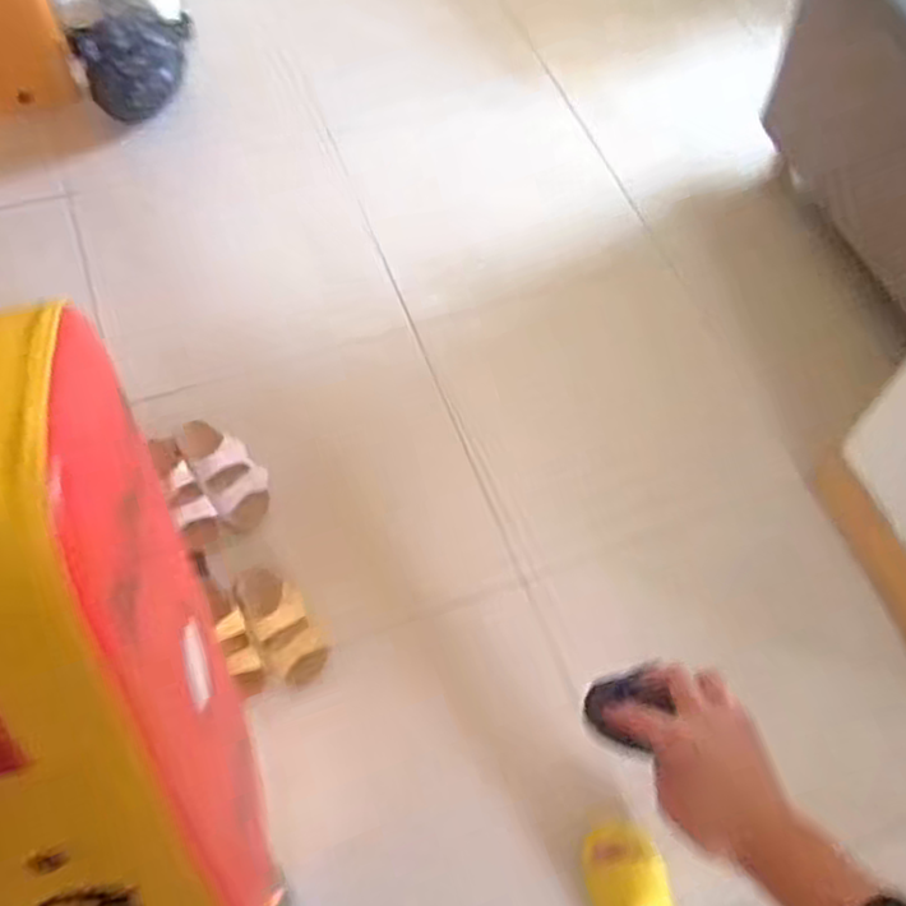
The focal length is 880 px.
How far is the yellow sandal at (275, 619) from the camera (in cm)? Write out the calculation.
Edge pixels: (253, 567), (305, 684)
Actual span ≈ 21.2 cm
Apparent span = sqrt((305 - 253)^2 + (684 - 567)^2) = 128 px
Depth = focal length * actual span / apparent span = 880 * 21.2 / 128 = 145.8 cm
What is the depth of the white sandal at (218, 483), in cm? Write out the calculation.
Edge pixels: (190, 423), (261, 521)
Actual span ≈ 21.8 cm
Apparent span = sqrt((261 - 190)^2 + (521 - 423)^2) = 121 px
Depth = focal length * actual span / apparent span = 880 * 21.8 / 121 = 158.5 cm
